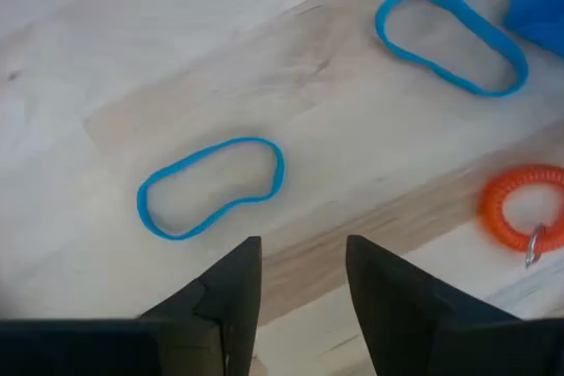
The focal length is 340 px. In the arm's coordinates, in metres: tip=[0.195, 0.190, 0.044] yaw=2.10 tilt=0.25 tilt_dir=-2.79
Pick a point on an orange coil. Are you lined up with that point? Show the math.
Orange coil: at (536, 210)
Going straight down, the gripper lands at: (292, 218)
Offset right in the picture: about 0.127 m
Offset up in the picture: about 0.002 m
Picture right, in the arm's axes = (cos(yaw), sin(yaw)) = (cos(2.10), sin(2.10)) = (-0.505, 0.863)
Picture up, in the arm's axes = (-sin(yaw), cos(yaw)) = (-0.863, -0.505)
Move = offset right * picture right + offset up * picture up = 0.127 * (-0.505, 0.863) + 0.002 * (-0.863, -0.505) = (-0.066, 0.109) m
Goal = tip + move = (0.195, 0.190) + (-0.066, 0.109) = (0.129, 0.299) m
Distance to move = sqrt((-0.066)^2 + 0.109^2) = 0.127 m
Lined up (within 0.02 m)? 0.127 >= 0.02, so no
